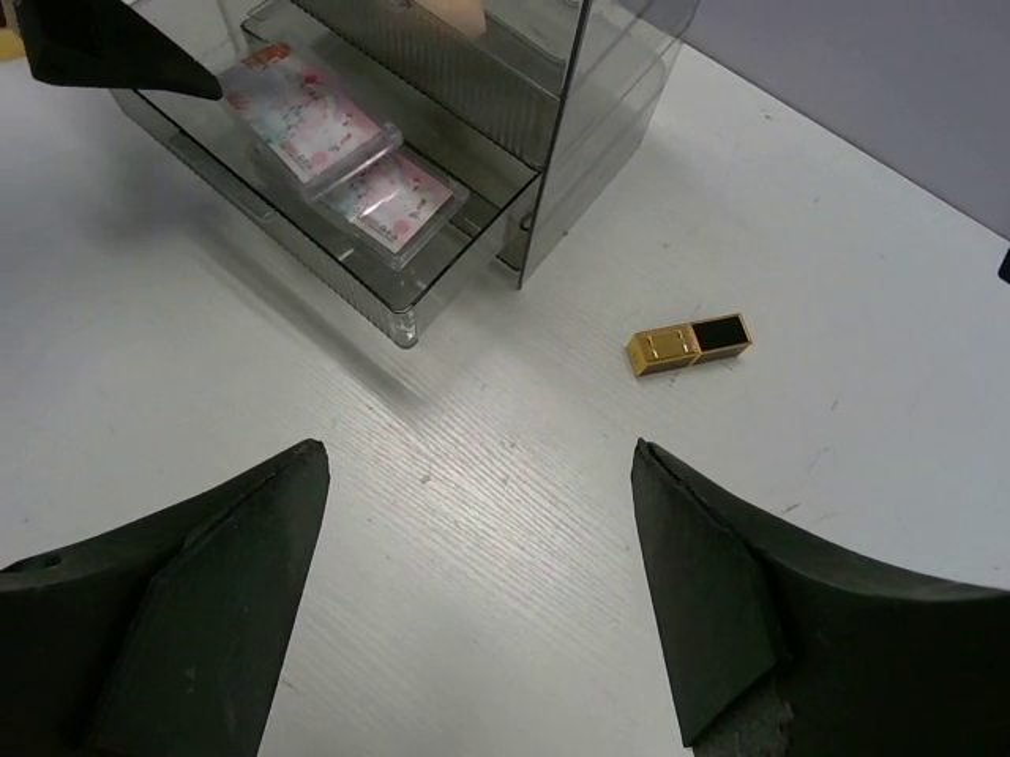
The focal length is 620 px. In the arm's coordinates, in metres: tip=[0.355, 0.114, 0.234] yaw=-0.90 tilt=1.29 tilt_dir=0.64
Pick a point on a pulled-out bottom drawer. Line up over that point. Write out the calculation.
Pulled-out bottom drawer: at (292, 237)
Where the gripper would land: (454, 565)
Offset right in the picture ≈ -0.092 m
Offset up in the picture ≈ 0.152 m
Picture right, in the arm's axes = (cos(yaw), sin(yaw)) = (cos(-0.90), sin(-0.90)) = (0.622, -0.783)
Picture up, in the arm's axes = (-sin(yaw), cos(yaw)) = (0.783, 0.622)
Move = offset right * picture right + offset up * picture up = -0.092 * (0.622, -0.783) + 0.152 * (0.783, 0.622) = (0.062, 0.167) m
Target = tip + move = (0.355, 0.114) + (0.062, 0.167) = (0.417, 0.281) m
Distance to move = sqrt(0.062^2 + 0.167^2) = 0.178 m
Lined up already (within 0.02 m)? 0.178 >= 0.02, so no
